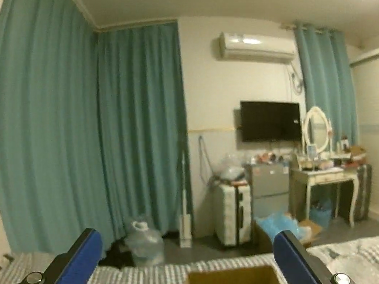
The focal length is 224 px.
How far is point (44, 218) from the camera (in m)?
1.072
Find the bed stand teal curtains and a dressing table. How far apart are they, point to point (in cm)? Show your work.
Bed stand teal curtains: at (115, 144), depth ≈ 224.8 cm
Dressing table: at (328, 180), depth ≈ 194.0 cm
Offset in the image plane ≈ 221.5 cm
Depth offset = 224.8 - 194.0 = 30.8 cm
Straight-line distance = √(offset in the image plane² + depth offset²) = √(221.5² + 30.8²) = 223.6 cm
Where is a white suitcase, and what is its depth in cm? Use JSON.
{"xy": [232, 214], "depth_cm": 194.3}
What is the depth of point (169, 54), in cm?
218.4
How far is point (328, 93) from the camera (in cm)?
221.2
